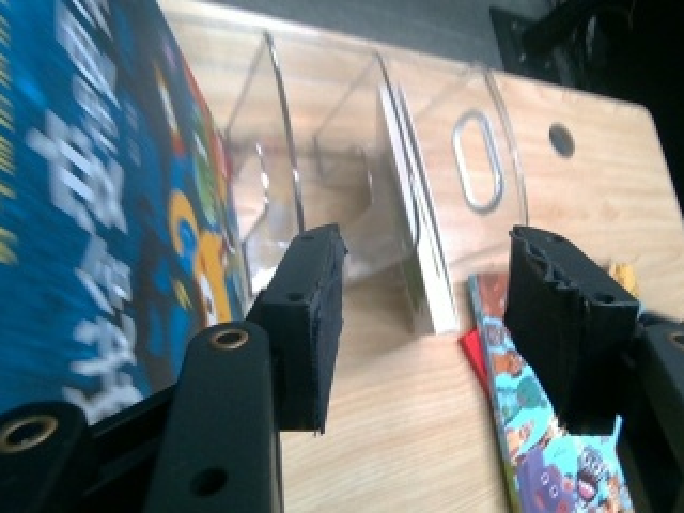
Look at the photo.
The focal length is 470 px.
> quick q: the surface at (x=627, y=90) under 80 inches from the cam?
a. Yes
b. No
a
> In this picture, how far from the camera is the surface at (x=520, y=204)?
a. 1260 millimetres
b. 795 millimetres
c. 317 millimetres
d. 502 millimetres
c
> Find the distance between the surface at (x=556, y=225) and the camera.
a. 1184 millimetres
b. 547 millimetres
b
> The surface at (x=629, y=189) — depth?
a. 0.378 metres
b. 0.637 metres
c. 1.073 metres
b
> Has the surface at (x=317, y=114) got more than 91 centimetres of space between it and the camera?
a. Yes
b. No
b
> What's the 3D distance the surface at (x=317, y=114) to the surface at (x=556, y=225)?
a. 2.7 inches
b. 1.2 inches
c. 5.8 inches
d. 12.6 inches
d
